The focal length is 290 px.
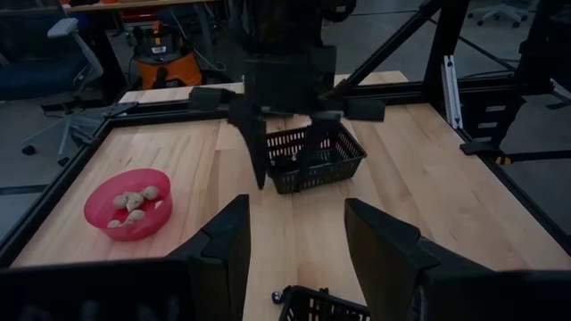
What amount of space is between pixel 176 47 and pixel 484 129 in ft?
7.506

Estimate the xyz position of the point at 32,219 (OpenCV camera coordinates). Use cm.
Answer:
(-38.5, 8.5, 43.1)

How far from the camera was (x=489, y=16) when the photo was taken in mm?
3577

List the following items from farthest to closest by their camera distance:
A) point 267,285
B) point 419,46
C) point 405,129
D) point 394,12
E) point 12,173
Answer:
point 394,12 → point 419,46 → point 12,173 → point 405,129 → point 267,285

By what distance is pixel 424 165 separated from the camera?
49.7 centimetres

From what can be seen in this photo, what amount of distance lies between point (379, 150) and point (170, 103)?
48.0 centimetres

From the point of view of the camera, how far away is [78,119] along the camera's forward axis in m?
2.134

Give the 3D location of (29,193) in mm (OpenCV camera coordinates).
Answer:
(-1565, 186, 1735)

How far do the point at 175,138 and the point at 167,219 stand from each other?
0.223m

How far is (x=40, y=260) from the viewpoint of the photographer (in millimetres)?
388

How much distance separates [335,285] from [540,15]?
0.716 metres

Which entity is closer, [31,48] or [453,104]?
[453,104]

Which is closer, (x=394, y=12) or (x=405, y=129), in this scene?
(x=405, y=129)

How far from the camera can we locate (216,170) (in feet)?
1.683

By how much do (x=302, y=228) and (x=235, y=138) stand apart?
0.261 m

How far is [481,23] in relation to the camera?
3508 millimetres

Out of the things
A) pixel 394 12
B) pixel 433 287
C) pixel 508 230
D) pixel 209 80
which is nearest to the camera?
pixel 433 287

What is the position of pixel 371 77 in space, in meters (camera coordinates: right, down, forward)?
(0.223, -0.229, 0.765)

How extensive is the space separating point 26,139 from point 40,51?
0.674m

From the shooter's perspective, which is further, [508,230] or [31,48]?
[31,48]

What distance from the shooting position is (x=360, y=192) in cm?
45.6

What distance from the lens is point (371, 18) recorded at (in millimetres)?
4028

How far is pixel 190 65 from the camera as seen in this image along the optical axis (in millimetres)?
2380
